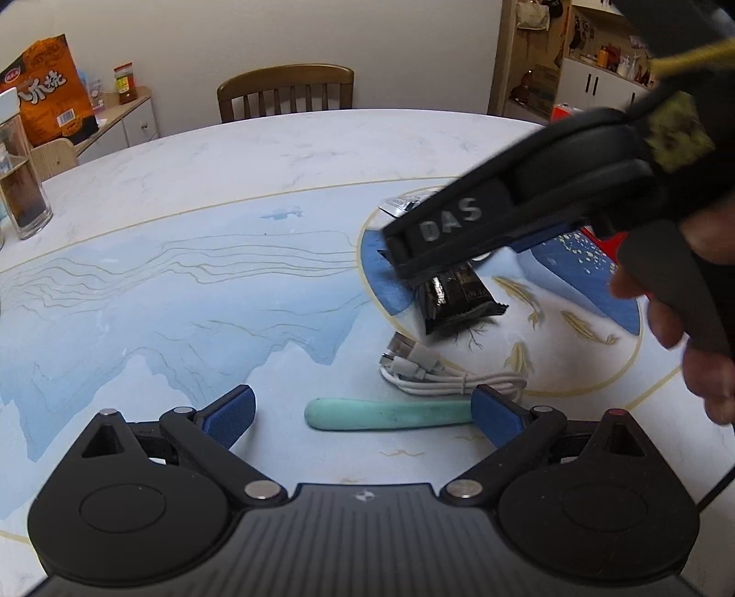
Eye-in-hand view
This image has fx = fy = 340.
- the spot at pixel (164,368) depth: 17.3 centimeters.
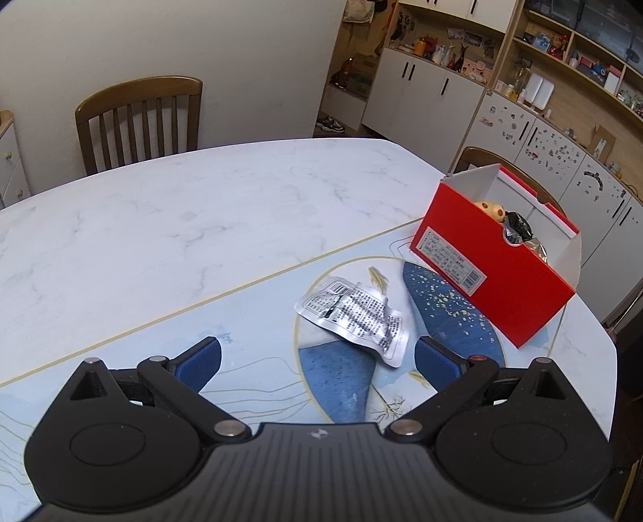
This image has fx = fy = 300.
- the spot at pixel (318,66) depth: 109.6 centimeters.
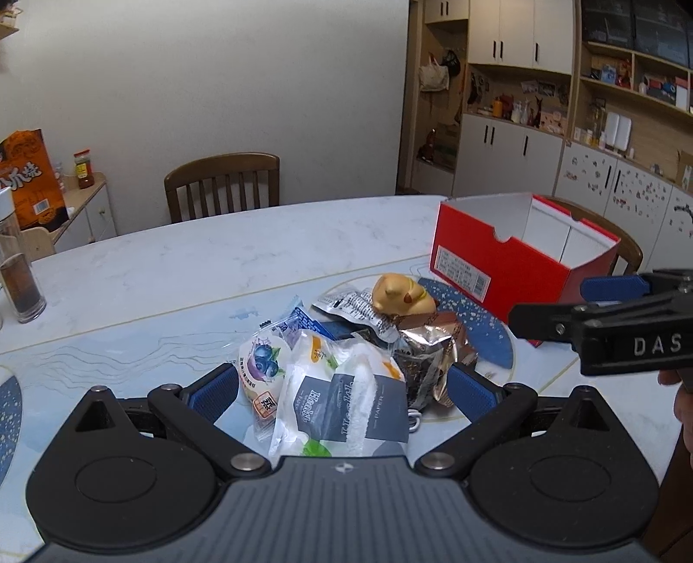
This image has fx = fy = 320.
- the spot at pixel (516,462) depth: 5.3 centimeters.
